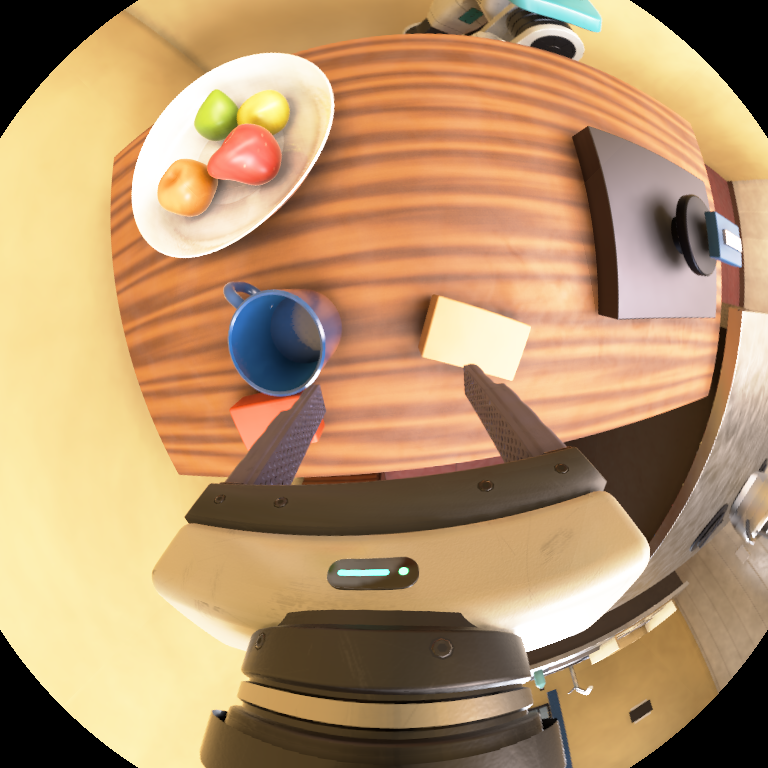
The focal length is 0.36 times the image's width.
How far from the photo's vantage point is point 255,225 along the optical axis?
0.641 ft

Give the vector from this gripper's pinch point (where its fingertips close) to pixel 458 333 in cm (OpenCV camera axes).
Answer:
(6.3, -5.1, 3.8)

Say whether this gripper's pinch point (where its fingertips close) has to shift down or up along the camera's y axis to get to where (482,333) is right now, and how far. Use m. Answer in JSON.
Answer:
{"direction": "up", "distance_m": 0.052}

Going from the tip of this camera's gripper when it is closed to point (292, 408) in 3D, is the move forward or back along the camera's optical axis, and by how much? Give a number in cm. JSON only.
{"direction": "back", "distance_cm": 4.1}

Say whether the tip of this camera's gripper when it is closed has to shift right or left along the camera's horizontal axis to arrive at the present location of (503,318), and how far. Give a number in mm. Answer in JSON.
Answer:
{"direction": "right", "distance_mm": 107}

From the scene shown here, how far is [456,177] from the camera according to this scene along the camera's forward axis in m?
0.23

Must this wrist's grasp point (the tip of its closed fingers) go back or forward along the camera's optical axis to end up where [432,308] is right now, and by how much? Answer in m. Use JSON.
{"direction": "forward", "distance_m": 0.042}

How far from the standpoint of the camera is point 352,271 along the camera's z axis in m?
0.27

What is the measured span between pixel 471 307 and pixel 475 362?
0.05m

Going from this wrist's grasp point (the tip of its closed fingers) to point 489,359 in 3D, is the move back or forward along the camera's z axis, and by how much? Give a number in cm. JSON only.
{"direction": "forward", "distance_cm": 4.5}

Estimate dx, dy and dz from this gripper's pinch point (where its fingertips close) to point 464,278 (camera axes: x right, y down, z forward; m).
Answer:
(0.078, -0.114, 0.056)

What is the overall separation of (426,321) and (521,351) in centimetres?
10.1

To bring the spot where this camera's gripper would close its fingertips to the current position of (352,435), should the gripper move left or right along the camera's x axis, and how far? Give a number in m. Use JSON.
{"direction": "left", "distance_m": 0.046}

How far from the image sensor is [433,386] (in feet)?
1.01

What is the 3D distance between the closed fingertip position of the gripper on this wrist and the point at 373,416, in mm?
122

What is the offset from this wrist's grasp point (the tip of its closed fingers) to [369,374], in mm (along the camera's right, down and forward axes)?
(-23, -14, 97)

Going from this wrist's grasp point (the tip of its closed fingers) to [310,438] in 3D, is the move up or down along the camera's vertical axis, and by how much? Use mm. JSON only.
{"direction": "down", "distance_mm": 32}

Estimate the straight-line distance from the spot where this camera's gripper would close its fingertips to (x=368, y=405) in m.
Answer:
0.12

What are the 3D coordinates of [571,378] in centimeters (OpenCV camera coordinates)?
(24.2, -0.7, 29.8)

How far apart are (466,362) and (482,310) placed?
0.05m
